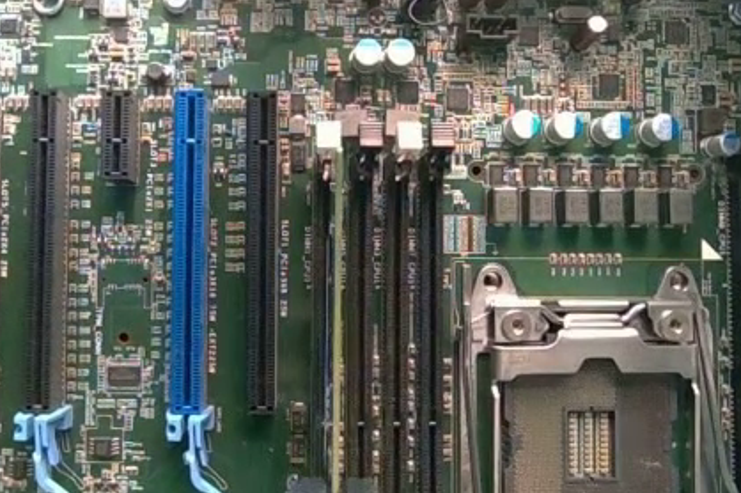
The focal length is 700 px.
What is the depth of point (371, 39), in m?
0.200
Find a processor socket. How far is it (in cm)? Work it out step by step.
Position in the image: (589, 437)
Edge pixels: (489, 457), (715, 423)
Apparent size = √((715 - 489)² + (457 - 423)²) = 229 px
True size ≈ 6.8 cm
Depth = focal length × true size / apparent size = 700 × 6.8 / 229 = 20.8 cm
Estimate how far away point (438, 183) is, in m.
0.203
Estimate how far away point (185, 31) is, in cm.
20.7
